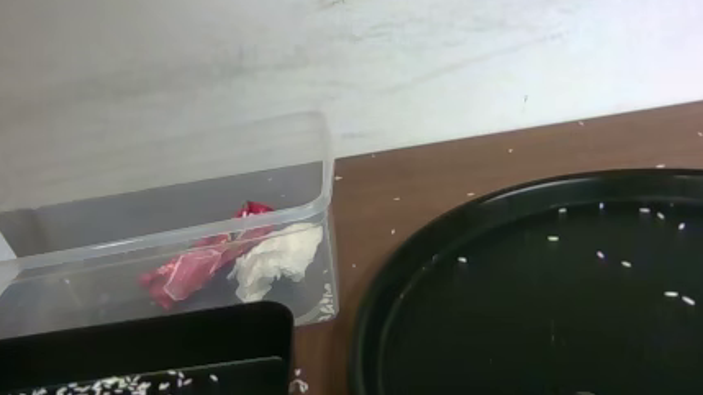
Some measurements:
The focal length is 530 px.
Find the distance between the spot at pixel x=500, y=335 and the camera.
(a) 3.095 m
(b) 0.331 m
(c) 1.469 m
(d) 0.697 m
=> b
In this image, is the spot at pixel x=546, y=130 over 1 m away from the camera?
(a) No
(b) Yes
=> a
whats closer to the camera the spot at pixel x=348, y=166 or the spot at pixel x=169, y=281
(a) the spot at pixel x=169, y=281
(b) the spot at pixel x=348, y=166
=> a
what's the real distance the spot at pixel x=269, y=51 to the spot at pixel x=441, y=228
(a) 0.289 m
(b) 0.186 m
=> a
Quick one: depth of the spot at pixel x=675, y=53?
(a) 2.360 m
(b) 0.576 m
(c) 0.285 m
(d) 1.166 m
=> b
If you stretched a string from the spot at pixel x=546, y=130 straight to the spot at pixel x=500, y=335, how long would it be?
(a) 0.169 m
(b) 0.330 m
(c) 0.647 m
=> b
